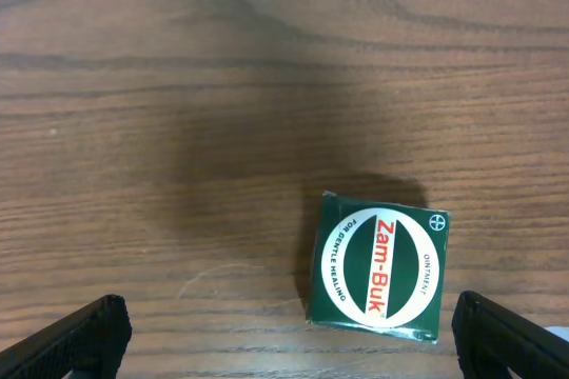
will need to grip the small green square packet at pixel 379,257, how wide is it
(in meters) About 0.061 m
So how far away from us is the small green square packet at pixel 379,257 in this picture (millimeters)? About 163 mm
